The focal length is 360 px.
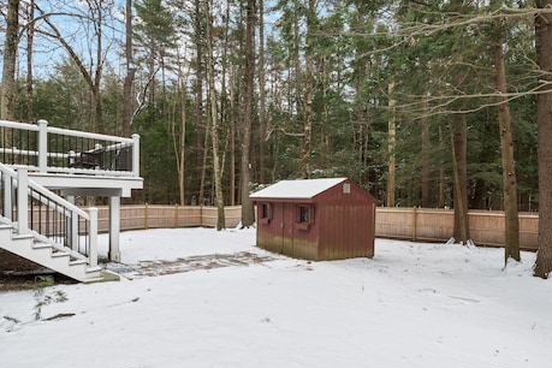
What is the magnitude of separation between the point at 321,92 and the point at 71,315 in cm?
1327

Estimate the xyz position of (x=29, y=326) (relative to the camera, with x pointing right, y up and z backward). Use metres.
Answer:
(-2.80, -1.63, -4.12)

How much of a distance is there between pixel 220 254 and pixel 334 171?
814cm

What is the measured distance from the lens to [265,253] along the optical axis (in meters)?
9.73

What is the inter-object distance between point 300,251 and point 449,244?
6.01m

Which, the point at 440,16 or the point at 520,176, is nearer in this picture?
the point at 440,16

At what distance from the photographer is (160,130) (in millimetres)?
20973

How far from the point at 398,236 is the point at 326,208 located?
6099 mm

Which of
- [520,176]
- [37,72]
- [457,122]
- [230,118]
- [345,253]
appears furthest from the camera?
[230,118]

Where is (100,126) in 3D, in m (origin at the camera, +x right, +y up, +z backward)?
(-8.67, 2.80, -18.19)

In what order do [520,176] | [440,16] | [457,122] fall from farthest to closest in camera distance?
[520,176] > [457,122] > [440,16]

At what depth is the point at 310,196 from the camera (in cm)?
843

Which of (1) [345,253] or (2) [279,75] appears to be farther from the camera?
(2) [279,75]

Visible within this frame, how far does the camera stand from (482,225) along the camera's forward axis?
11.9 meters

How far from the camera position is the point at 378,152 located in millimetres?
14041

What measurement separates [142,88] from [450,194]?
19.6 metres

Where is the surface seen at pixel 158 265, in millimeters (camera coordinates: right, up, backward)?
(-2565, -1791, -7880)

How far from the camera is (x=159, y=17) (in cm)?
1751

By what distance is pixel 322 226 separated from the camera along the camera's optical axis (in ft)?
27.8

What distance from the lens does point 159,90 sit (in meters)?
25.8

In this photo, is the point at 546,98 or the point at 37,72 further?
the point at 37,72

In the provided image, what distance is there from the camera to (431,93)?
7899 mm

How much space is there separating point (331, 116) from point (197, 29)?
24.6 feet
